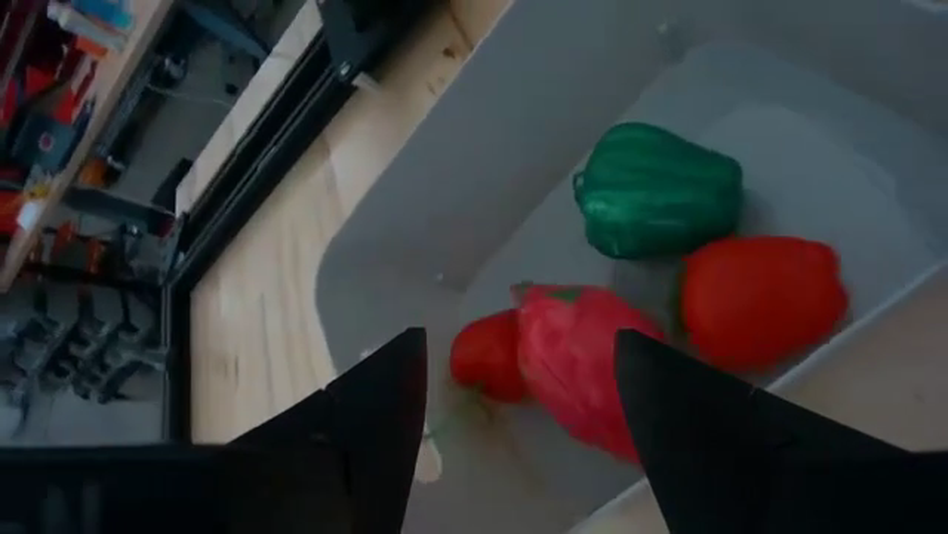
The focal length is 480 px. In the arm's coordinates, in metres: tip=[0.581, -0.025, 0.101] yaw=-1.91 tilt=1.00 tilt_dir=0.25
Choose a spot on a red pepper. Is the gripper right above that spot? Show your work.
Red pepper: at (763, 298)
Going straight down, the gripper lands at: (678, 406)
Error right in the picture ≈ 0.041 m
Error up in the picture ≈ 0.022 m
Picture right, in the arm's axes = (cos(yaw), sin(yaw)) = (cos(-1.91), sin(-1.91)) = (-0.333, -0.943)
Picture up, in the arm's axes = (-sin(yaw), cos(yaw)) = (0.943, -0.333)
Move = error right · picture right + error up · picture up = 0.041 · (-0.333, -0.943) + 0.022 · (0.943, -0.333) = (0.007, -0.046) m
New position = tip + move = (0.581, -0.025) + (0.007, -0.046) = (0.588, -0.071) m
Length of the move = √(0.007² + (-0.046)²) = 0.047 m
Lined up (within 0.02 m)? 0.047 ≥ 0.02, so no
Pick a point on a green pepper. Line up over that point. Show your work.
Green pepper: at (658, 187)
Going straight down, the gripper lands at: (678, 406)
Error right in the picture ≈ 0.020 m (measured in the arm's xy plane; from this camera angle, the point appears left of the landing spot)
Error up in the picture ≈ 0.066 m
Picture right, in the arm's axes = (cos(yaw), sin(yaw)) = (cos(-1.91), sin(-1.91)) = (-0.333, -0.943)
Picture up, in the arm's axes = (-sin(yaw), cos(yaw)) = (0.943, -0.333)
Move = error right · picture right + error up · picture up = 0.020 · (-0.333, -0.943) + 0.066 · (0.943, -0.333) = (0.056, -0.041) m
New position = tip + move = (0.581, -0.025) + (0.056, -0.041) = (0.637, -0.066) m
Length of the move = √(0.056² + (-0.041)²) = 0.069 m
Lined up already (within 0.02 m)? 0.069 ≥ 0.02, so no
